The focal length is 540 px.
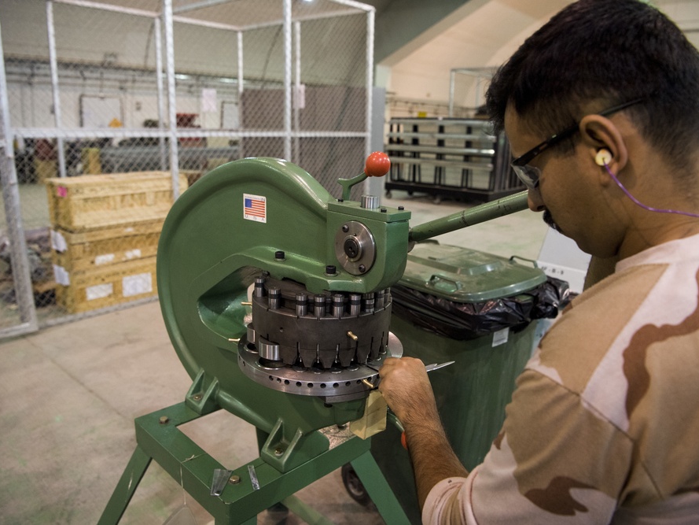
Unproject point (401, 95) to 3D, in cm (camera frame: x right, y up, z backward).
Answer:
(134, 430, -1387)

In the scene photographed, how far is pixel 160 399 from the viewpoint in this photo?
9.32 feet

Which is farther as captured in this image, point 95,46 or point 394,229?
point 95,46

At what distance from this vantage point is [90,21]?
32.1ft

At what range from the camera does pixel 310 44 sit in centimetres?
1248

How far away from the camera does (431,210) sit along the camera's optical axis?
27.7ft

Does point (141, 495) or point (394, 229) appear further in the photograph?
point (141, 495)

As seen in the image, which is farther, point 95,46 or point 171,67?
point 95,46

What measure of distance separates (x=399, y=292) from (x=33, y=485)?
166 cm

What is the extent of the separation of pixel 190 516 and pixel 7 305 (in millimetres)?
3534

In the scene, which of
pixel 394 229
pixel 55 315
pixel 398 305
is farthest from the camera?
pixel 55 315

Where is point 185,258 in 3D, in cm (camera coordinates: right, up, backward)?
(-45, 1, -148)

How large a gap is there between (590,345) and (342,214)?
56 cm

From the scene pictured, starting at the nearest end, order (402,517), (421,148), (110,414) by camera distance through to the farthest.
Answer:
(402,517), (110,414), (421,148)

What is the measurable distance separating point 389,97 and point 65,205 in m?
10.8

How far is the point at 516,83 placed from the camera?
32.6 inches

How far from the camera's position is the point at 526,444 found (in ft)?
2.38

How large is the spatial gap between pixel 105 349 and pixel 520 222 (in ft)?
19.6

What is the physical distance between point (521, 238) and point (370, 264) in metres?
5.96

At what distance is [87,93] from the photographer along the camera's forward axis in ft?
36.0

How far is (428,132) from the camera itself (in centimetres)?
881

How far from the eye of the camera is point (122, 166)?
1027 cm

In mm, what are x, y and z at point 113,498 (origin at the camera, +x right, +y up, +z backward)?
(-676, -677, -1560)
